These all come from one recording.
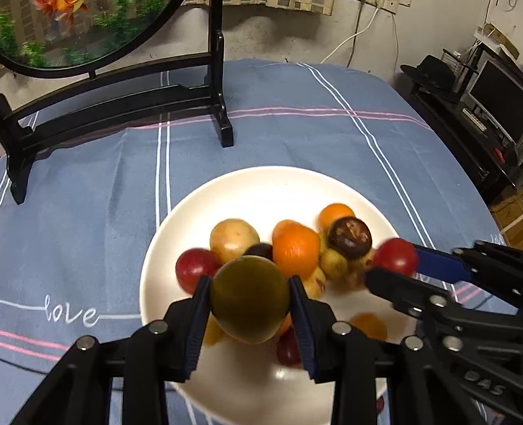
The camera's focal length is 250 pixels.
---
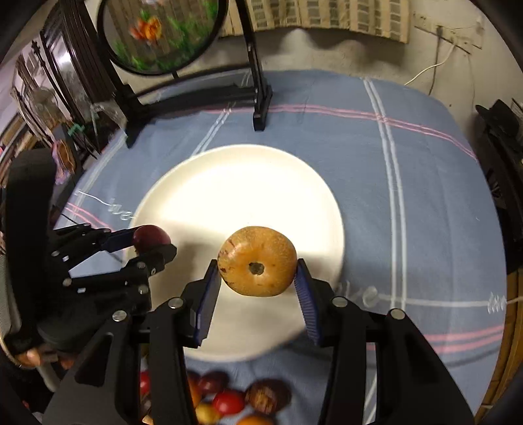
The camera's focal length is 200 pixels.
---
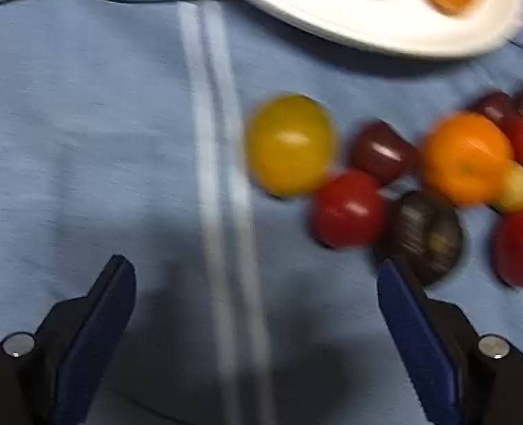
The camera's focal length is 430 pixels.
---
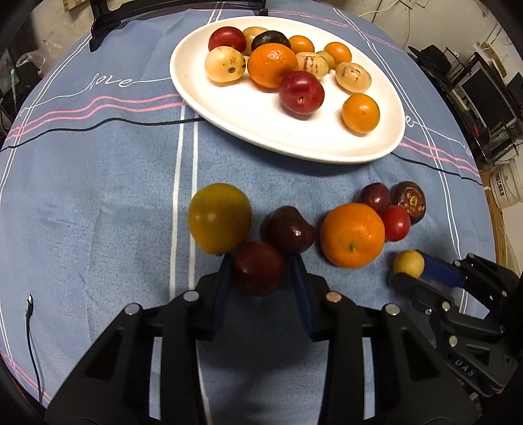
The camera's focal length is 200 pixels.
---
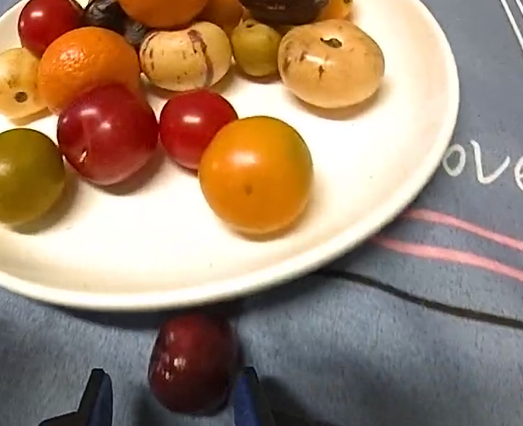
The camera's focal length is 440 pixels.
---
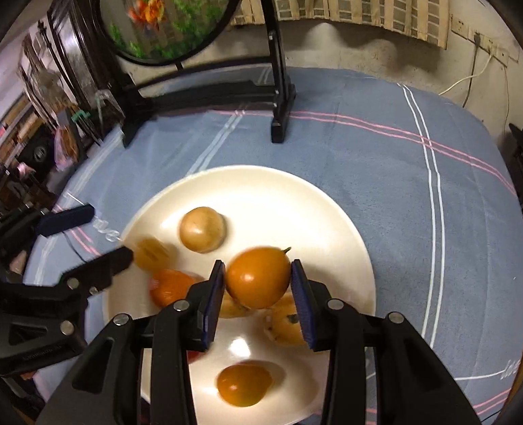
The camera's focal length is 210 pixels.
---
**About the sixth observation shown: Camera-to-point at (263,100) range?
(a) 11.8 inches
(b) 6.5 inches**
a

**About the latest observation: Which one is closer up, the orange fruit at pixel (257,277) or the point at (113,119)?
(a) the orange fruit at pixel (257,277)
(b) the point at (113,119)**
a

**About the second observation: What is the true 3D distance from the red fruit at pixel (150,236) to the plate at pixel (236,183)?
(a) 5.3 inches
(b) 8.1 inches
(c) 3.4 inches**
a

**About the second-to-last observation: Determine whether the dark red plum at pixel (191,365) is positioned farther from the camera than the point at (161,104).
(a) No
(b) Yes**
a

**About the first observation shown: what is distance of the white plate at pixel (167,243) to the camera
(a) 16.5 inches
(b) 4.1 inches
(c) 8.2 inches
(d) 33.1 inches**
c

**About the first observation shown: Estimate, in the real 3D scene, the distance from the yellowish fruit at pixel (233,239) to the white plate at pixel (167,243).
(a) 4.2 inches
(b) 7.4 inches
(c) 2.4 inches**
c

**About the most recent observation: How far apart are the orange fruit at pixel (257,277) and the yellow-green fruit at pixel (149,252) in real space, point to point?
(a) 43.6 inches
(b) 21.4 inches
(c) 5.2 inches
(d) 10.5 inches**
c

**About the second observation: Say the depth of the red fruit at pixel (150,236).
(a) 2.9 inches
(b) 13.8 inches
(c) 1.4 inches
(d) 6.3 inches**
d

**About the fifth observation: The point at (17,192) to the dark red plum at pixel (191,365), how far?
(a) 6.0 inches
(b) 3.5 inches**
b

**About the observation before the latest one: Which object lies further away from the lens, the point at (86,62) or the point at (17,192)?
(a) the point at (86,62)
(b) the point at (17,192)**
a

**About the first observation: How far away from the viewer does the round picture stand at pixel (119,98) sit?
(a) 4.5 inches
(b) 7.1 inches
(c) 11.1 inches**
c

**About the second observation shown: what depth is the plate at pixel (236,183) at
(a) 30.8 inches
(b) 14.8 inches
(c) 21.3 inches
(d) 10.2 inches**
d

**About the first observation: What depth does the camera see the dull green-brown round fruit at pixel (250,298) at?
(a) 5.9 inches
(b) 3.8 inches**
b

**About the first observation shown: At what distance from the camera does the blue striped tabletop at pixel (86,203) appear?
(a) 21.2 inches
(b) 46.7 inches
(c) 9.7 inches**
c

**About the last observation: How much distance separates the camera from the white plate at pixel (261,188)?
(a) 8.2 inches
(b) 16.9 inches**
a

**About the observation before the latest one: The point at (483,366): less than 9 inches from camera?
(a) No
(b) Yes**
b

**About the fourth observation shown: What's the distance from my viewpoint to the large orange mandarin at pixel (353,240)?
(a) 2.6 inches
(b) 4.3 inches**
b

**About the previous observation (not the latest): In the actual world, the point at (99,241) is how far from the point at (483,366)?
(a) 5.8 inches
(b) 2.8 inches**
a

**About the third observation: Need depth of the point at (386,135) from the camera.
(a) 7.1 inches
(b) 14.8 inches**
a

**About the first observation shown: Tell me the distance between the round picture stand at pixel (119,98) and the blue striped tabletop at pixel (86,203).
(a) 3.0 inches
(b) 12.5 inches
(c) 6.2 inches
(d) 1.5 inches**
c

